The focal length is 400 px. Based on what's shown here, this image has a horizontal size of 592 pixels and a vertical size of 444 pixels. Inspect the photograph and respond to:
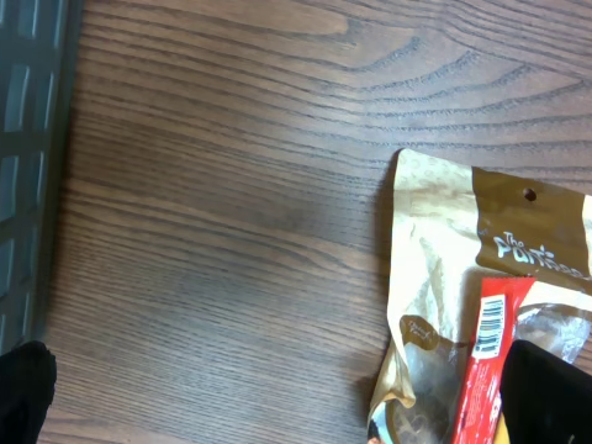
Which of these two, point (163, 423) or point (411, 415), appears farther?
point (163, 423)

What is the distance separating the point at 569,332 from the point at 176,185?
0.24m

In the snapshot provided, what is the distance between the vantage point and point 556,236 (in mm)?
230

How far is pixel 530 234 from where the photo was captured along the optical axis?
225 mm

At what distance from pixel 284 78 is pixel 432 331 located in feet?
0.54

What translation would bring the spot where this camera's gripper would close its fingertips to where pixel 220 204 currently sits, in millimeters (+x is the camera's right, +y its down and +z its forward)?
(-38, -45, 145)

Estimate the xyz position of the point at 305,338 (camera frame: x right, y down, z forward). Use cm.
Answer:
(0.6, 7.5, 25.9)

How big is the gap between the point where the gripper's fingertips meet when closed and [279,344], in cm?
17.1

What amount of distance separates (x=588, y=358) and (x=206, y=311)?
24.9 cm

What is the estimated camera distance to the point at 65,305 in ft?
0.82

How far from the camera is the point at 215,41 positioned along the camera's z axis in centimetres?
22.1

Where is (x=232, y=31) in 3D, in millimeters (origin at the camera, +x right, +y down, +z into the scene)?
(-35, -106, 220)

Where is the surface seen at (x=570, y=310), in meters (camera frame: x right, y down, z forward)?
(0.147, 0.047, 0.223)

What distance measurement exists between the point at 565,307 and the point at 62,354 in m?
0.30

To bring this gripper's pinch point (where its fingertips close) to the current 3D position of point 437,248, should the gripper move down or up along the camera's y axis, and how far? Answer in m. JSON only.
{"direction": "up", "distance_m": 0.020}

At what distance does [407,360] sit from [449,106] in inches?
5.89

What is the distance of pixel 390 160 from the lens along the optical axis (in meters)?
0.24

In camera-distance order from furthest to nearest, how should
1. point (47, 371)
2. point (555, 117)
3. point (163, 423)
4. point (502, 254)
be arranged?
point (163, 423) > point (555, 117) > point (502, 254) > point (47, 371)

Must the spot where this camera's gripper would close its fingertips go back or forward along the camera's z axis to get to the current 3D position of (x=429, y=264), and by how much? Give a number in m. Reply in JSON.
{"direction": "forward", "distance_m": 0.124}

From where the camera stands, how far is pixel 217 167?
235 millimetres

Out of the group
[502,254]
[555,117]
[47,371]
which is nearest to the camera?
[47,371]

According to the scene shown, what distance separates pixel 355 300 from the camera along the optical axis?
0.837 feet

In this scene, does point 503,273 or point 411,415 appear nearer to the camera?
point 503,273

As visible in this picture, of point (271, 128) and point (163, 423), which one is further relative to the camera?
point (163, 423)

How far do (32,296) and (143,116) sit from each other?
0.387 feet

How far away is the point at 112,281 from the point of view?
246 millimetres

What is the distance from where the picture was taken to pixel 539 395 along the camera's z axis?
0.251 feet
